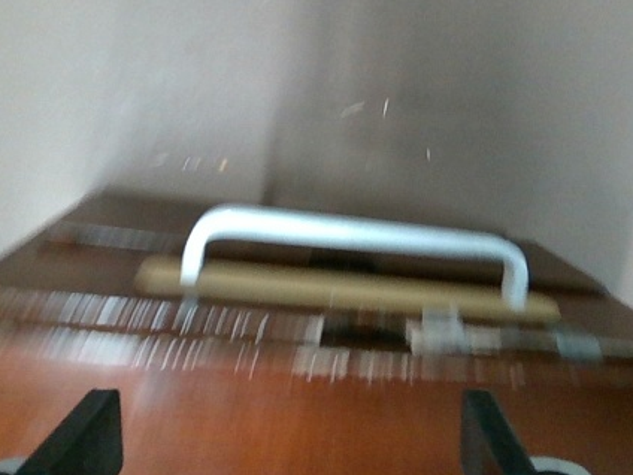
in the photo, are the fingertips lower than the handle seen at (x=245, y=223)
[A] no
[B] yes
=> [B] yes
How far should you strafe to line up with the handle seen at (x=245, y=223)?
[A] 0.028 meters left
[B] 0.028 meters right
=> [A] 0.028 meters left
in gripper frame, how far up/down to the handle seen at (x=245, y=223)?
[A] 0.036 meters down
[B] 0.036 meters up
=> [B] 0.036 meters up
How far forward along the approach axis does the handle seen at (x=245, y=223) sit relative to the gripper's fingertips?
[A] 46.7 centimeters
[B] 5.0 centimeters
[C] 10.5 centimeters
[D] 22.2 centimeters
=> [C] 10.5 centimeters
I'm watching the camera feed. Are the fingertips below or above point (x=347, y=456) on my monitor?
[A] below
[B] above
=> [B] above
